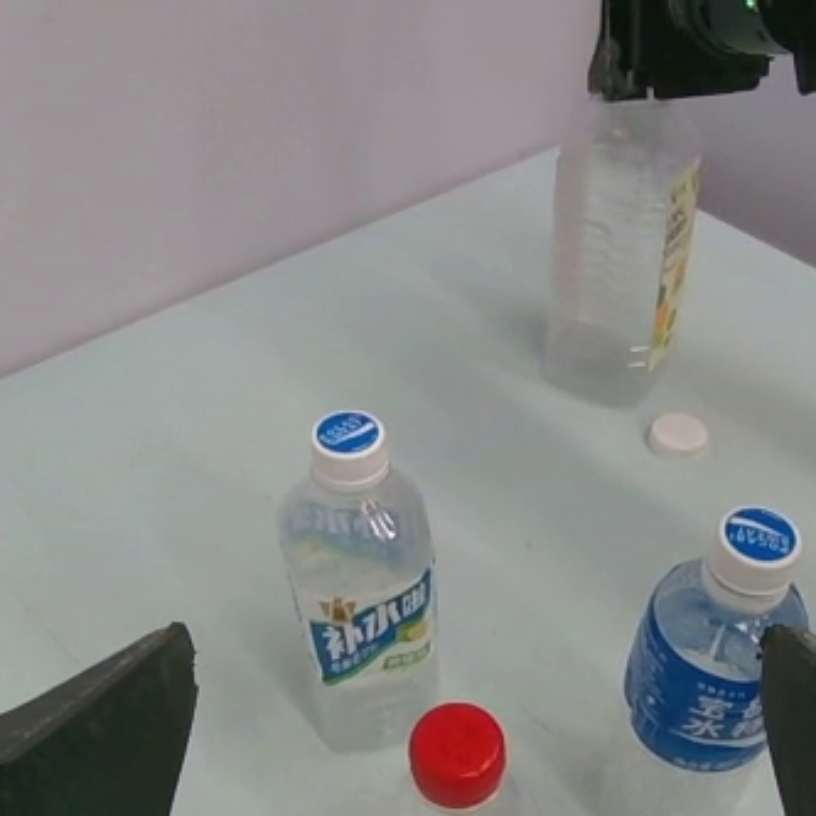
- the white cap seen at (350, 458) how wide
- Around 3 cm
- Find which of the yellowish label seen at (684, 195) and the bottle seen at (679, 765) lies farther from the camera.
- The yellowish label
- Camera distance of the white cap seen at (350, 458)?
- Around 37 cm
